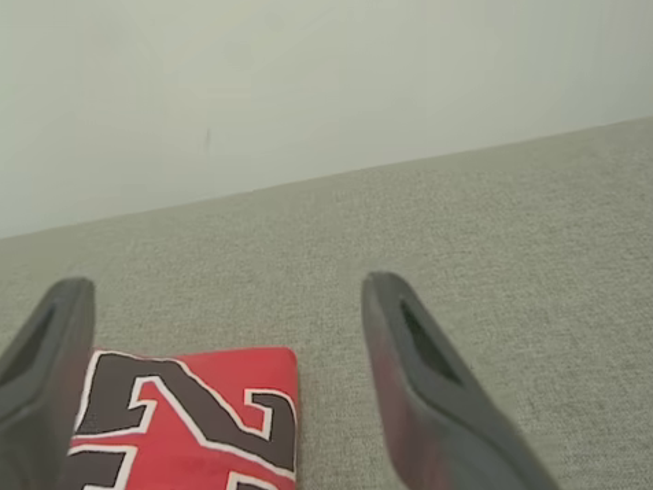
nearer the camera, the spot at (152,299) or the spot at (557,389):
the spot at (557,389)
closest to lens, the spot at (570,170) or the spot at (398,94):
the spot at (570,170)
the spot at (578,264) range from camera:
31.3 centimetres
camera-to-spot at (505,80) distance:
61.2 centimetres
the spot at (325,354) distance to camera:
28.1 centimetres
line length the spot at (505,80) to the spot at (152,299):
40.2 centimetres
